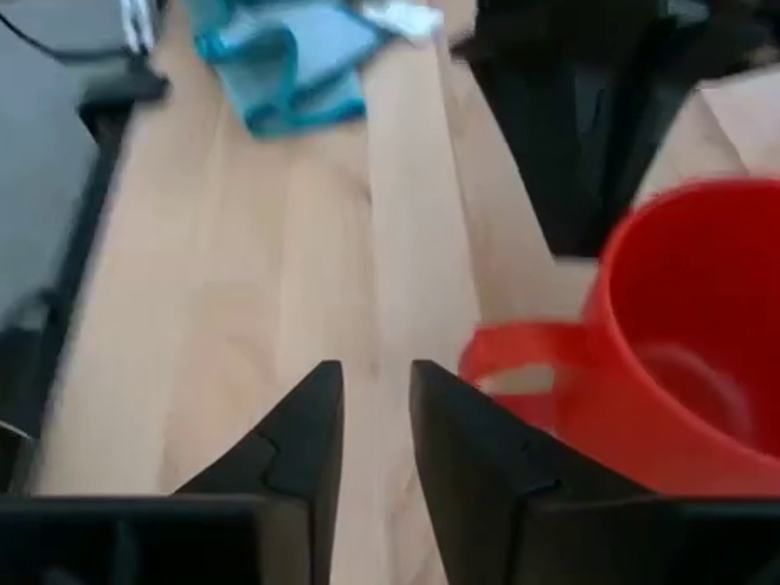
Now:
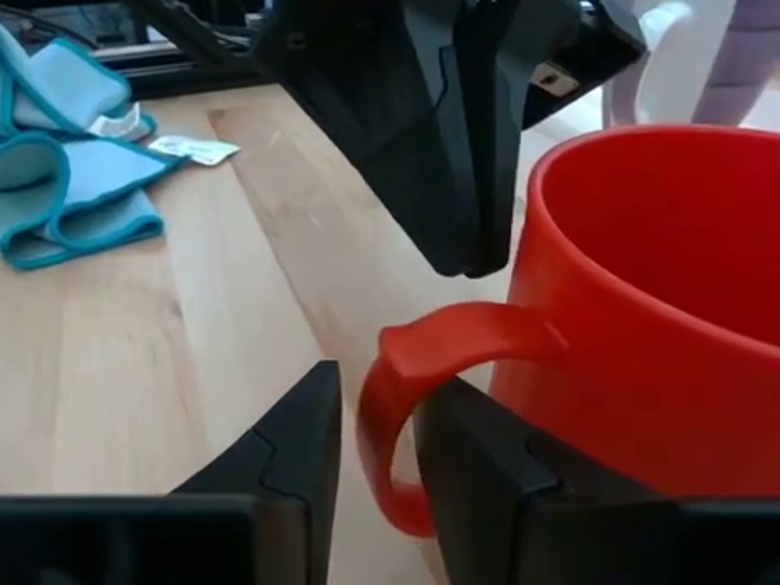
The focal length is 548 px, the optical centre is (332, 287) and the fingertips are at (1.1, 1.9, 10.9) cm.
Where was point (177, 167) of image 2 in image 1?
[386, 42]
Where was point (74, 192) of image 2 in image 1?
[301, 74]
